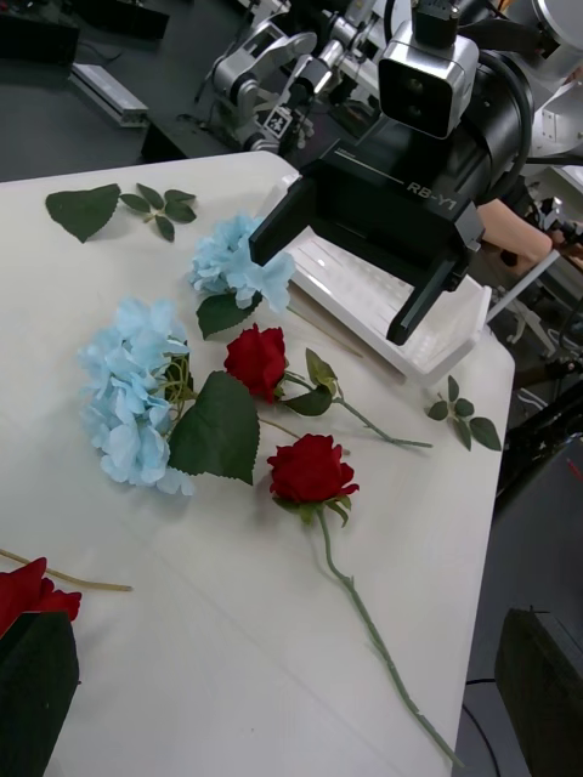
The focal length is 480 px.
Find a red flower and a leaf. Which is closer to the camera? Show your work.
Red flower: pixel (255, 359), depth ≈ 50.1 cm
Leaf: pixel (79, 214), depth ≈ 57.1 cm
Compare the depths: 50.1 < 57.1
Closer: red flower
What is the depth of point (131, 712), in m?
0.30
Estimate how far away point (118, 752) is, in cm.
28.7
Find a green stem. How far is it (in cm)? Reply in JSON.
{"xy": [349, 584], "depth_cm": 44.7}
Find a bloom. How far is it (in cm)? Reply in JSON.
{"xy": [24, 589], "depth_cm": 26.2}
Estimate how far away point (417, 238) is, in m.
0.28
